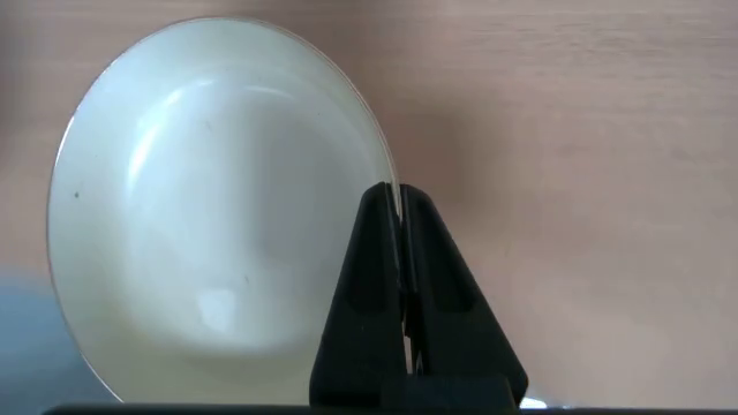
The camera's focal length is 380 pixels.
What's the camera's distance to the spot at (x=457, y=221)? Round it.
21cm
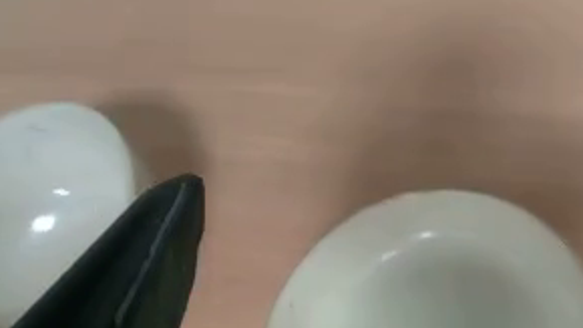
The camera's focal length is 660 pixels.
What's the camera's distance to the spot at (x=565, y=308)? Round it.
27cm
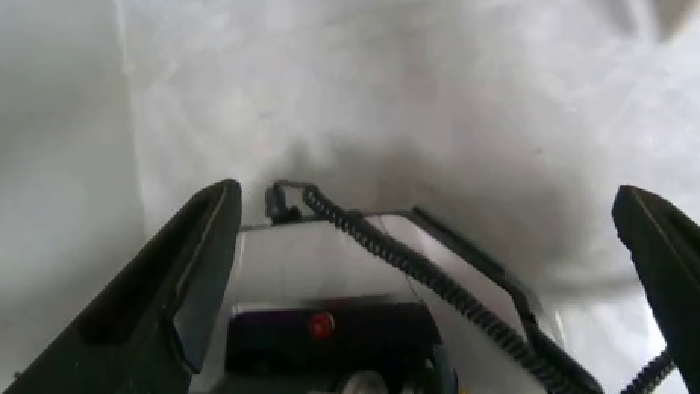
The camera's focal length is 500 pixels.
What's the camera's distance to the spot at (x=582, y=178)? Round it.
67cm
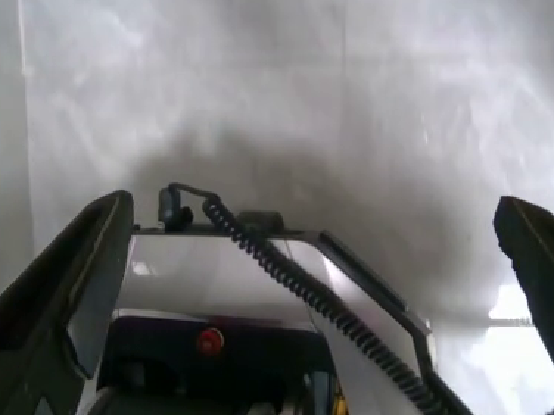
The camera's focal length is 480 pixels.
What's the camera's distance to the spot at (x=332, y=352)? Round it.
51cm
